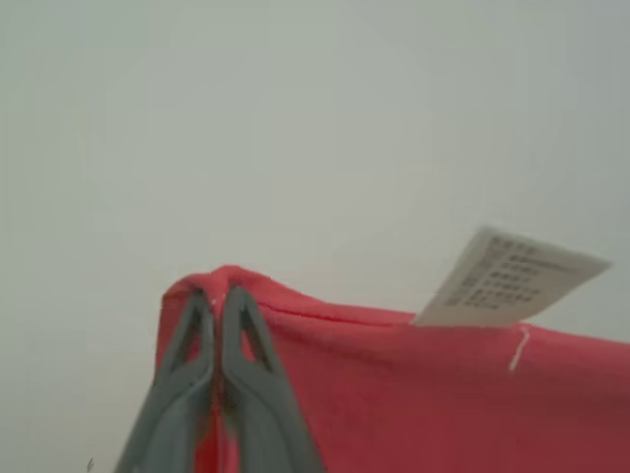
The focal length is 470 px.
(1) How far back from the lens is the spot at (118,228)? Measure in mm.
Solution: 286 mm
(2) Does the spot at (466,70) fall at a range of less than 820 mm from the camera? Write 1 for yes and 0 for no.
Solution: 1
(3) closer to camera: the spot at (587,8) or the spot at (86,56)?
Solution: The spot at (86,56)
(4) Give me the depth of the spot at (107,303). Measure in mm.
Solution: 281 mm
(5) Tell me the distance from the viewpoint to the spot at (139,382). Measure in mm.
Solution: 292 mm
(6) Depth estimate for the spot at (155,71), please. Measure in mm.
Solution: 300 mm
